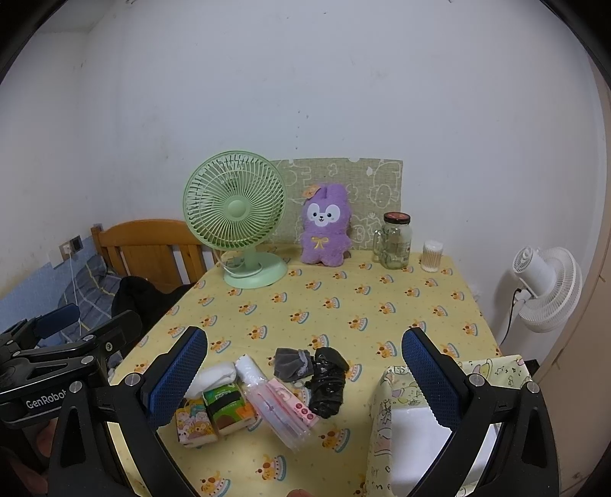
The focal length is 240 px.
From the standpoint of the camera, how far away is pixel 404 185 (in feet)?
1.97

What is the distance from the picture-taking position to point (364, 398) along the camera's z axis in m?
0.28

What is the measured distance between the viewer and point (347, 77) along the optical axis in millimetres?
489

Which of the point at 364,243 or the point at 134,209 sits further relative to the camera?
the point at 134,209

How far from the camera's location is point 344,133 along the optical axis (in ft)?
1.88

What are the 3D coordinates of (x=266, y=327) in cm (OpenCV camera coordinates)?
(-7.1, 12.6, 43.5)

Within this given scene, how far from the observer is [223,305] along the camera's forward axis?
1.652ft

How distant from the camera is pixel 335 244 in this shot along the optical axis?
0.61m

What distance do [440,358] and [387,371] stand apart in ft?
0.52

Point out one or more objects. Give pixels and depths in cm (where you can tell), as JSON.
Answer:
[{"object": "grey sock", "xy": [292, 363], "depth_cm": 31.2}, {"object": "green desk fan", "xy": [239, 218], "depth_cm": 44.2}, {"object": "fabric storage box", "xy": [412, 421], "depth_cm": 22.7}, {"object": "purple plush", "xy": [325, 226], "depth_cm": 60.1}, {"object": "white roll", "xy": [212, 379], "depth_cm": 27.1}, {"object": "pink clear pouch", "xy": [285, 413]}]

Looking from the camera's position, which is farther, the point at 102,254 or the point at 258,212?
the point at 102,254

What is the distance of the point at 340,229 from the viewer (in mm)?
607

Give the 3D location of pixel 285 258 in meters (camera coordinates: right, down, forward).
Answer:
(-0.055, -0.010, 0.692)

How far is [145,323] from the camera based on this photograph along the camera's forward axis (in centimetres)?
73.7

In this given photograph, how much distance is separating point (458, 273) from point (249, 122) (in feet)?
2.41

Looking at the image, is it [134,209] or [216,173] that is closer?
[216,173]

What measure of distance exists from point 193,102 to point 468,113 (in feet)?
2.82

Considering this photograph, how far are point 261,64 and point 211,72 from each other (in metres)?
0.18
